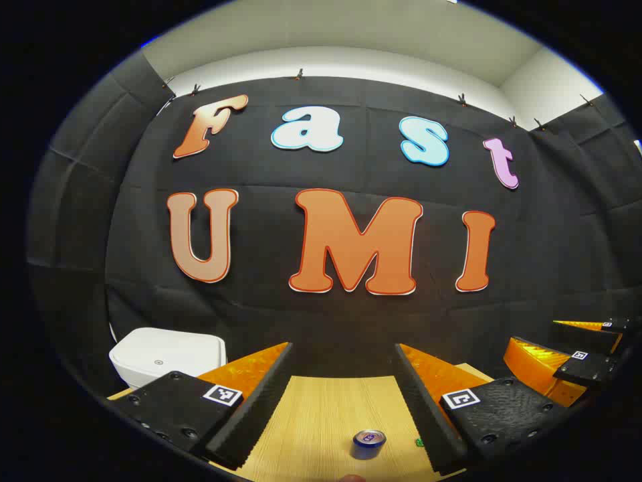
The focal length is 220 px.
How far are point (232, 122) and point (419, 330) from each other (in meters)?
1.09

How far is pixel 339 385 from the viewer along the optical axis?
602 mm

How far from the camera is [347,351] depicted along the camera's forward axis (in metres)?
0.61

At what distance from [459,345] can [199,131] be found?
4.538ft

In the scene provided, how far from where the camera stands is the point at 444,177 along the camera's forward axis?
59.2 centimetres

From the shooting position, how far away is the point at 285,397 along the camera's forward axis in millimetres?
514

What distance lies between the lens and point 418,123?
24.22 inches

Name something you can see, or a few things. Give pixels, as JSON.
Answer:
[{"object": "white desktop bin", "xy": [167, 355]}, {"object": "wooden table", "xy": [324, 415]}, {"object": "blue pop can", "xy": [369, 443]}]

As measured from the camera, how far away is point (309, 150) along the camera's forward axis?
641 millimetres

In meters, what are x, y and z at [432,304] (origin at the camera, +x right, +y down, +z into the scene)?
(0.340, 0.223, 0.571)

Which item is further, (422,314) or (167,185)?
(167,185)

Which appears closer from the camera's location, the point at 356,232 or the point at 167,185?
the point at 356,232

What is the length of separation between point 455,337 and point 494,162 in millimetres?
773

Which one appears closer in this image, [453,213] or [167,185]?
[453,213]

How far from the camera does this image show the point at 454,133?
0.60 m

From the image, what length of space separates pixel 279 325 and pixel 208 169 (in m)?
0.65

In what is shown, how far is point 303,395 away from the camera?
1.762 ft

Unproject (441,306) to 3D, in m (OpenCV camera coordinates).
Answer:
(0.373, 0.235, 0.568)
